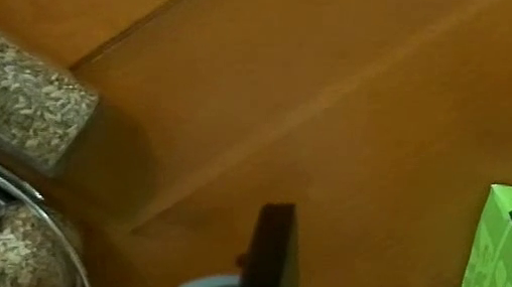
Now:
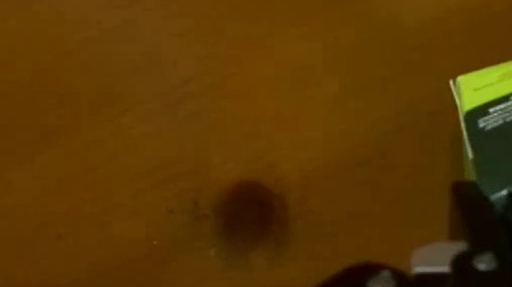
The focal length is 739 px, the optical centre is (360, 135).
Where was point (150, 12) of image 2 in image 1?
[367, 199]
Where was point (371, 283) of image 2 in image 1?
on the gripper
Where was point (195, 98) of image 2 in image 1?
[396, 244]
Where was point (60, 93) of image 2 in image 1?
[318, 249]
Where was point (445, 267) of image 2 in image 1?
on the gripper
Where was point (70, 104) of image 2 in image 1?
[323, 255]
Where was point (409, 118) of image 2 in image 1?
out of view
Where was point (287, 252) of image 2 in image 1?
out of view
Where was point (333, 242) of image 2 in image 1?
out of view
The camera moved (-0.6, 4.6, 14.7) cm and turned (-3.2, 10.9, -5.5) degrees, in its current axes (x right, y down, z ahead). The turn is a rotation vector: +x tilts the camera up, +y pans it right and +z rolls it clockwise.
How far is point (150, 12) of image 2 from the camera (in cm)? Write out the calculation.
Match in image 1: (367, 199)
Lens distortion: small
With the camera's turn undone = (367, 199) rotated by (3.2, -10.9, 5.5) degrees = (221, 152)
Disparity in y = 152 - 12 = 140 px
Pixels from centre = 152 - 135 = 17 px
Depth = (focal length * move down - pixels from centre * move ahead) / disparity = (739 * 4.6 - 17 * 14.7) / 140 = (3399.4 - 249.9) / 140 = 3149.5 / 140 = 22.5 cm
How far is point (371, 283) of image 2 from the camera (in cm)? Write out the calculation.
Match in image 1: it moves with the camera, so can't triangulate
Estimated depth ≈ 11.8 cm
